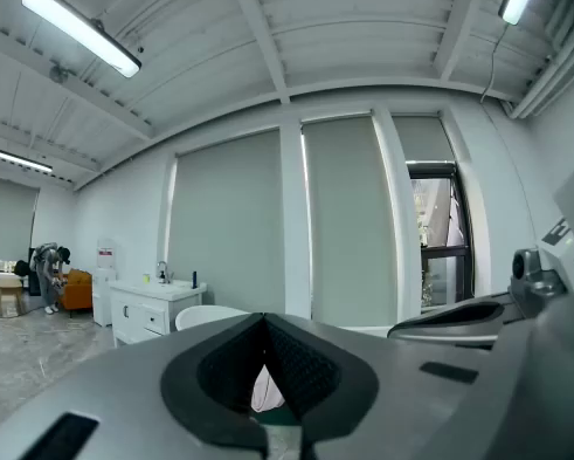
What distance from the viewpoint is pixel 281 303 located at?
161.8cm

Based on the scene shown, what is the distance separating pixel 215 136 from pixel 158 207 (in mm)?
1181

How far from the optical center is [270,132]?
75.21 inches

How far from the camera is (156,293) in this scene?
1182mm

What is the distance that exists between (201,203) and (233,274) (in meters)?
0.946

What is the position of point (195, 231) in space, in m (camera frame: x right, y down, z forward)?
(-1.074, 0.015, 1.920)

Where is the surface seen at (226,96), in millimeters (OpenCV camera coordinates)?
(-659, -1548, 1671)

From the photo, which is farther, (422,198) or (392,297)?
(422,198)

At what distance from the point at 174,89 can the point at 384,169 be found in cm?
239.8

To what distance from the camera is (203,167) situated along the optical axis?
2033mm

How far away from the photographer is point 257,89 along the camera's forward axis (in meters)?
1.590

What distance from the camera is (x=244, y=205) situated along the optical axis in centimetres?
183.6

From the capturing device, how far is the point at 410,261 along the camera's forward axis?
1.293 m

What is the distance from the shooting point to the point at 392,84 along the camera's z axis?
149.0 cm

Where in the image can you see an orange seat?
(78, 288)

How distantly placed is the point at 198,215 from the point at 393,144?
7.201 feet

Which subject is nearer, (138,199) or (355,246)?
(355,246)
